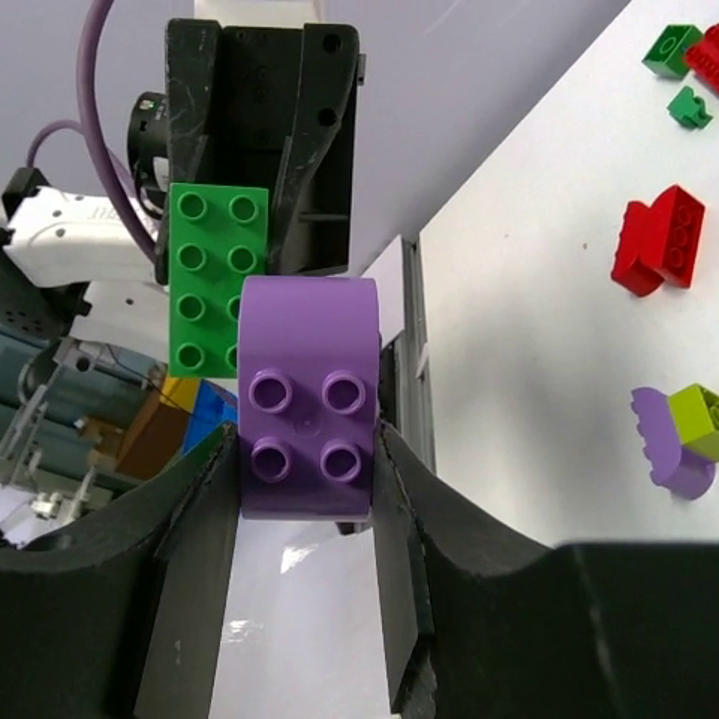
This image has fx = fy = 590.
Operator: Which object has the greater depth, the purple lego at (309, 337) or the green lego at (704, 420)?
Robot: The green lego.
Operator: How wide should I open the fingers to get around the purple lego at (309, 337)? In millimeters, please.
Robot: 31 millimeters.
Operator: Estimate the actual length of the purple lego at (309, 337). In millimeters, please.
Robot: 57 millimeters.
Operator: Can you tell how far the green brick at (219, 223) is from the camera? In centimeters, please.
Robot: 18.7 centimeters.
